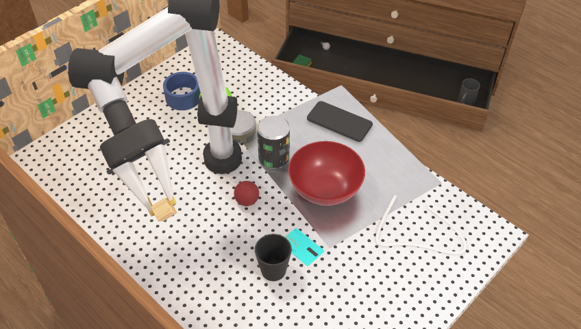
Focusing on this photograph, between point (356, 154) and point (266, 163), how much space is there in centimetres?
21.2

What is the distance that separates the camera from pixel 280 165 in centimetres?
156.2

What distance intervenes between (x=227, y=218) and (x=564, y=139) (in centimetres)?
162.0

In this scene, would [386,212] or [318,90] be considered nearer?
[386,212]

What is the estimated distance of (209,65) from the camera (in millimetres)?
1265

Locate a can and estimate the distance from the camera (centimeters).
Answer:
(273,142), 149.4 centimeters

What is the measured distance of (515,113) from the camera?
8.681 feet

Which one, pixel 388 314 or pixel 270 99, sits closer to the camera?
pixel 388 314

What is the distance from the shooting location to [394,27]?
2.61 metres

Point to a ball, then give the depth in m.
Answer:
(246, 193), 1.460 m

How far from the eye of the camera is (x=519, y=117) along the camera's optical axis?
2.63 metres

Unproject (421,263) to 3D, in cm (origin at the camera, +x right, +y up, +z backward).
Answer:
(27.5, -20.9, -141.0)

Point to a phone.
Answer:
(340,120)

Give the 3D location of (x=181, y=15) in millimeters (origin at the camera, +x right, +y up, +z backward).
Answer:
(-185, 252, -1131)

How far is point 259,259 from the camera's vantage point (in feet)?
4.33

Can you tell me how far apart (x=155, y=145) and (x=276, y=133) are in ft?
1.38

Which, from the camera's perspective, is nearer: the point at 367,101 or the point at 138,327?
the point at 138,327

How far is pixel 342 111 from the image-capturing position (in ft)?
5.51

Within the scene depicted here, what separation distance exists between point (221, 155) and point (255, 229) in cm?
19.7

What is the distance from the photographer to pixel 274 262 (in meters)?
1.40
